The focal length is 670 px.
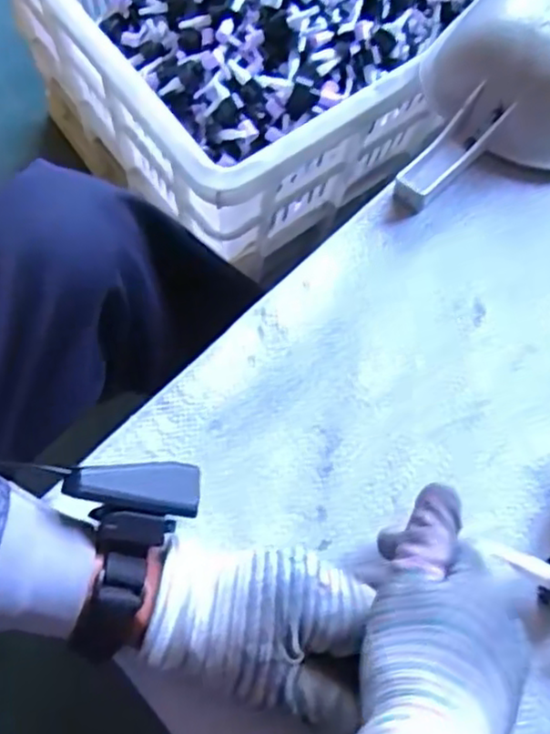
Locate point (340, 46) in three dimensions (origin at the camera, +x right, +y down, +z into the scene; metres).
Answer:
(0.078, -0.384, 0.763)

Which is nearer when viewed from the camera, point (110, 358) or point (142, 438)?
point (142, 438)

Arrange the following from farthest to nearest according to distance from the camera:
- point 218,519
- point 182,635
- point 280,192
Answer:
point 280,192 → point 218,519 → point 182,635

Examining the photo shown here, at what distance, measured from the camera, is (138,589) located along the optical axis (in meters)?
0.363

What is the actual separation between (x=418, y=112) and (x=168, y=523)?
0.507 metres

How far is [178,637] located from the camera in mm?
362

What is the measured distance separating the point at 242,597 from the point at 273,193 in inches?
15.65

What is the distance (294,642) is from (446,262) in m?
0.278

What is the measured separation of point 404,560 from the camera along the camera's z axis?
1.177ft

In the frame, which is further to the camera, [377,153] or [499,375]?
[377,153]

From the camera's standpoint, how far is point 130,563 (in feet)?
1.207

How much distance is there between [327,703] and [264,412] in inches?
6.63

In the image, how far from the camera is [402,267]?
495mm

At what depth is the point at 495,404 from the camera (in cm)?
47.3

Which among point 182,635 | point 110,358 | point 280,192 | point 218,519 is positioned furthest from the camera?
point 280,192

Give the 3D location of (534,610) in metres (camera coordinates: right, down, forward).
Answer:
(0.149, 0.136, 0.431)

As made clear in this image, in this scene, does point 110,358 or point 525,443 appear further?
point 110,358

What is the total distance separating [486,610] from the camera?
34.0cm

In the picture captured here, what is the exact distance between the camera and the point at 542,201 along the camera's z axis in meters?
0.518

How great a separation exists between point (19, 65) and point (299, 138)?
72.6 centimetres

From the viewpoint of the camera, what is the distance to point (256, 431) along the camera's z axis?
45.9 cm

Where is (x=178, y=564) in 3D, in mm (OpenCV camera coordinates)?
(-53, 102, 379)

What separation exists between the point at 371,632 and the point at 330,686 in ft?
0.178
